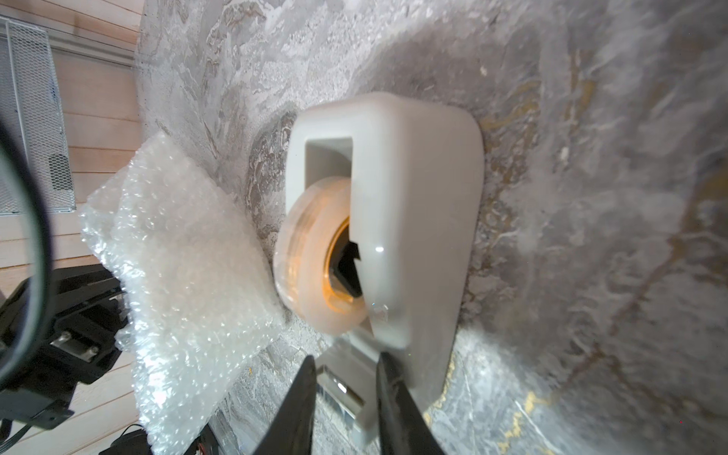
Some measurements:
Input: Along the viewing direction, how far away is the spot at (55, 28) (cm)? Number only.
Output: 52.6
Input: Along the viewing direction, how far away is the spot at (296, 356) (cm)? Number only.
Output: 20.7
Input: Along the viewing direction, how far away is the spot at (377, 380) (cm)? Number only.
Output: 8.2
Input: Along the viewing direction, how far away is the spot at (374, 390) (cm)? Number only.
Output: 8.5
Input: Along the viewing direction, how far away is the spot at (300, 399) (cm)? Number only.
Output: 7.3
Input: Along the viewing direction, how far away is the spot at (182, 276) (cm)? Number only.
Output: 16.3
